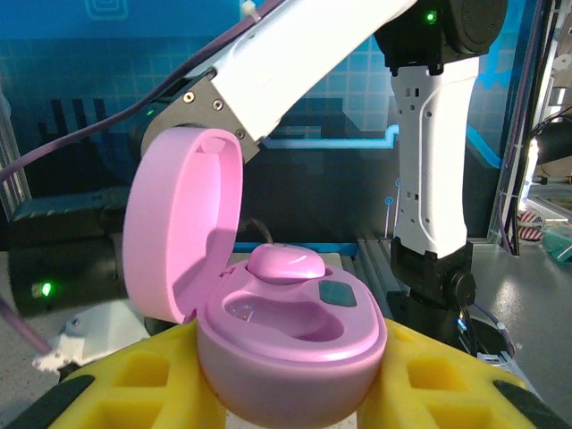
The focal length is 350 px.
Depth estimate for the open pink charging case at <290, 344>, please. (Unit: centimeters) 5.8 cm.
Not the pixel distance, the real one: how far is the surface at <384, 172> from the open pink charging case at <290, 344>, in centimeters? 68.5 cm.
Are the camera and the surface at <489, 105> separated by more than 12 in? Yes.
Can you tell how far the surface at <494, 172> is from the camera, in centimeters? 69.8 cm.
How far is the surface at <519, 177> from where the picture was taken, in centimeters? 66.4 cm.
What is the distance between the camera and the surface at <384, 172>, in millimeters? 705 mm.
